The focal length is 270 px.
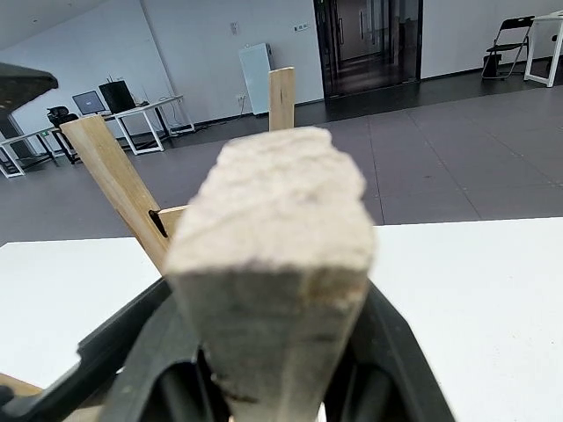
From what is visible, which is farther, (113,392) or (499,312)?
(499,312)

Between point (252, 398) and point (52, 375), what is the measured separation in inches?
13.24

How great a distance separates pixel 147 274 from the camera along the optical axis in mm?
389

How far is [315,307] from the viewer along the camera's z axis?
5.5 centimetres

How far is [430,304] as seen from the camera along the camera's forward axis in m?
0.256

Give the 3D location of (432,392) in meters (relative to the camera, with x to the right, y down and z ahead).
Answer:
(0.030, 0.033, 0.052)

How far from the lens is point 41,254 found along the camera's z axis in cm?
51.3

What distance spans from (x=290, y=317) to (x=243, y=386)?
0.080ft

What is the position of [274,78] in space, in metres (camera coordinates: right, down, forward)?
(-0.004, -0.093, 0.168)

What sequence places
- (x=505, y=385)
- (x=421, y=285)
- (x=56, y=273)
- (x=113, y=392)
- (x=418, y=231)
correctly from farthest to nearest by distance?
(x=56, y=273), (x=418, y=231), (x=421, y=285), (x=505, y=385), (x=113, y=392)

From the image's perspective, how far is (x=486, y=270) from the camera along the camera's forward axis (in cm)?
27.2

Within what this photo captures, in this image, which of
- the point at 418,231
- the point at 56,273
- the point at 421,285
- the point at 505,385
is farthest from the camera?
the point at 56,273

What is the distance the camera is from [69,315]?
35.4 centimetres

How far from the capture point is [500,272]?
267 millimetres

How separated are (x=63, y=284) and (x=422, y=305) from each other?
1.636 ft

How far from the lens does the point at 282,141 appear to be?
0.074 meters

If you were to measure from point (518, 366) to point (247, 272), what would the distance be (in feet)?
0.837

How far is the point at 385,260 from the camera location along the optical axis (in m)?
0.312

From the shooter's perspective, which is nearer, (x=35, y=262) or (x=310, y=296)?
(x=310, y=296)

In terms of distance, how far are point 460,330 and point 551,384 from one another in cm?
6.4

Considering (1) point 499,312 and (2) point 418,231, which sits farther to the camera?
(2) point 418,231

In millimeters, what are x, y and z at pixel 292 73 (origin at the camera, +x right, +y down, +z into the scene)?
(8, -97, 171)

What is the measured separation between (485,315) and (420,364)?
239 millimetres
